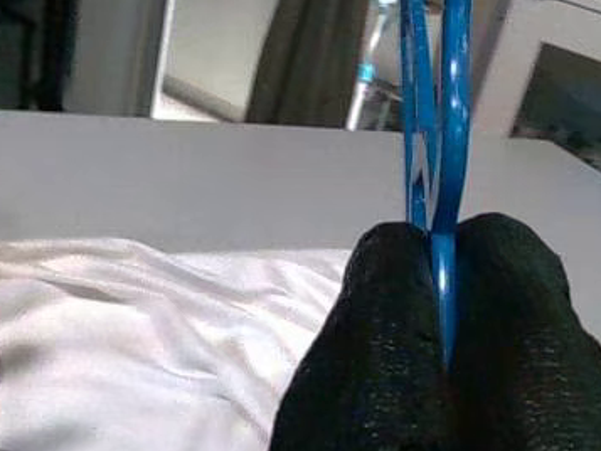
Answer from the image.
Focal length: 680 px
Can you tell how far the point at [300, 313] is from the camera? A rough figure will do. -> 38 cm
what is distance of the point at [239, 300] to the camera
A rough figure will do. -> 38 cm
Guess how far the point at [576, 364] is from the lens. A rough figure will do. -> 6 cm
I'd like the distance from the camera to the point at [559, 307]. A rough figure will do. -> 7 cm
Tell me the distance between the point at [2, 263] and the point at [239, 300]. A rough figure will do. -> 12 cm
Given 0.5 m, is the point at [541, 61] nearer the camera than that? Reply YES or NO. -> NO
